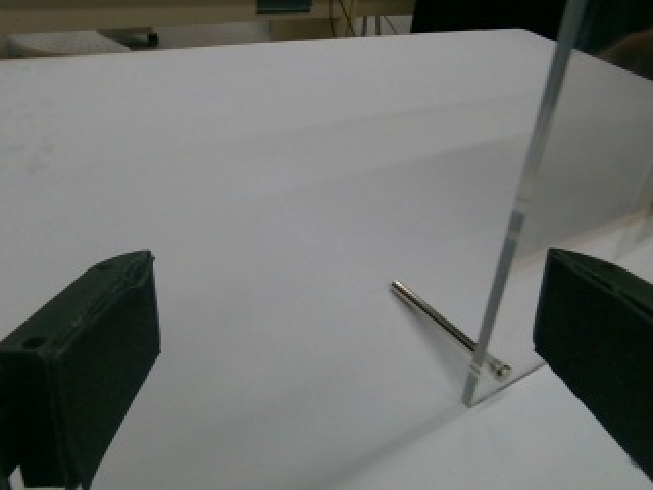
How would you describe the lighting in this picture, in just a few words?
Dim and fairly even
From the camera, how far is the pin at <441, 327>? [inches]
I'd estimate 8.6 in.
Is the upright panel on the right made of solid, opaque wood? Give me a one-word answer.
No
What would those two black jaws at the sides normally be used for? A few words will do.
Gripping and picking up objects
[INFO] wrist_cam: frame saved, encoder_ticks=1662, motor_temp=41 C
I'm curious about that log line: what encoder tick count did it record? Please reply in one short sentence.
The log recorded 1662 encoder ticks.
